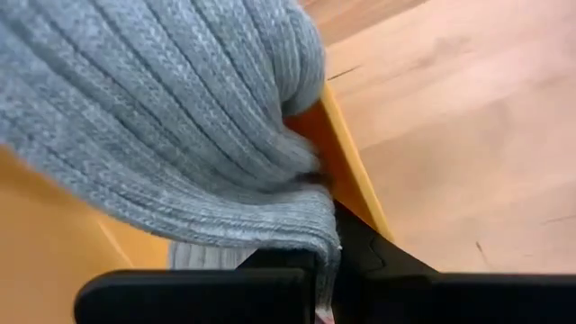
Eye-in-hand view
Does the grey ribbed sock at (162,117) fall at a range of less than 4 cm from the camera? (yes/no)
no
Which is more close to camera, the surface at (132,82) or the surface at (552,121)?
surface at (132,82)
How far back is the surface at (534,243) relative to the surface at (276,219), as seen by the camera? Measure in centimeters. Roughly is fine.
6
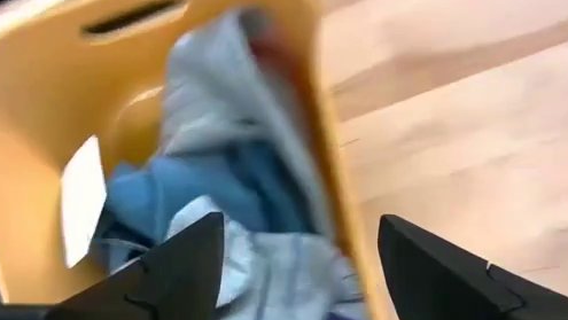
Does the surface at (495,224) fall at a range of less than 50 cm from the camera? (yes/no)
yes
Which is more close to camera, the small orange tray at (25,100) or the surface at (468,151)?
small orange tray at (25,100)
